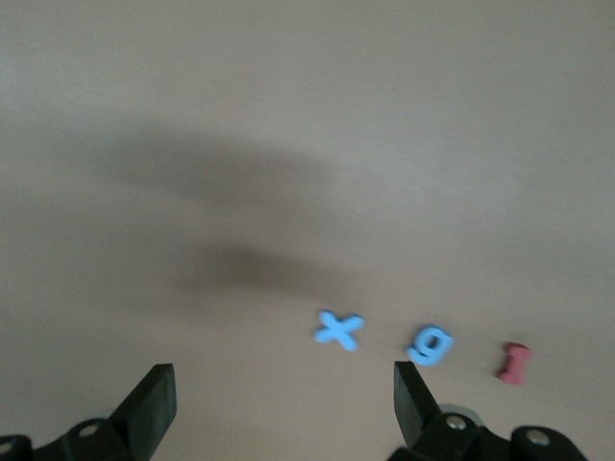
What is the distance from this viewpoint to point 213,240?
0.923 feet

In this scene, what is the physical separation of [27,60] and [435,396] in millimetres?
398

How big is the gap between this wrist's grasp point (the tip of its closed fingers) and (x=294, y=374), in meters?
0.14

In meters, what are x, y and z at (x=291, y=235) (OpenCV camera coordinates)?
(-0.014, 0.003, 0.281)

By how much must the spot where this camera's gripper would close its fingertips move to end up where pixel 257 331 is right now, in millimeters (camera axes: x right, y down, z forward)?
(-31, 19, 129)

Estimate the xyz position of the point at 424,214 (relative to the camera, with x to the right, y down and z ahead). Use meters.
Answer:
(0.086, -0.013, 0.278)

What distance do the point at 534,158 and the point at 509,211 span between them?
42 millimetres

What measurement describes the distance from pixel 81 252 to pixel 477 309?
1.015 feet

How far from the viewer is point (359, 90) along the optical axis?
26.3 cm

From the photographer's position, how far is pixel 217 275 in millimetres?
286

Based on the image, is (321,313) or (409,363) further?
(321,313)

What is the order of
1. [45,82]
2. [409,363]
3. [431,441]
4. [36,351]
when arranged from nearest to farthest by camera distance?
1. [431,441]
2. [409,363]
3. [45,82]
4. [36,351]

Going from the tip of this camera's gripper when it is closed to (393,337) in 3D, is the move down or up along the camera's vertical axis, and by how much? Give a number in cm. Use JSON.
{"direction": "down", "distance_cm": 2.4}

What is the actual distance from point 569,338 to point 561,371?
0.092 ft

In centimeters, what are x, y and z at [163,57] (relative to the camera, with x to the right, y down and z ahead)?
(-10.3, -12.4, 26.0)

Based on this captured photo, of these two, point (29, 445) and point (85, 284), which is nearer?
point (29, 445)

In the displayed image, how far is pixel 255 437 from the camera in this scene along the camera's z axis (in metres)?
0.31

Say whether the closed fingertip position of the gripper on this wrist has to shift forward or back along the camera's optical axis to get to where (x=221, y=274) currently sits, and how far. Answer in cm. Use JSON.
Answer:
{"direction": "forward", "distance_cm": 12.2}

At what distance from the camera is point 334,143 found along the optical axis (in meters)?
0.27

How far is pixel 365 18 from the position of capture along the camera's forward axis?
25.6 centimetres

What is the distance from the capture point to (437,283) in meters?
0.29

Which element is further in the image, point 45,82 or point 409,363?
point 45,82

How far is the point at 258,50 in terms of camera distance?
259 mm

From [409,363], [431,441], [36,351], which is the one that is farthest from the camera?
[36,351]

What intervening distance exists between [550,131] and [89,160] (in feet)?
1.11

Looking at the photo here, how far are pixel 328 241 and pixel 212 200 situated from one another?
9.1cm

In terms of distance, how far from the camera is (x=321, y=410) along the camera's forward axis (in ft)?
0.99
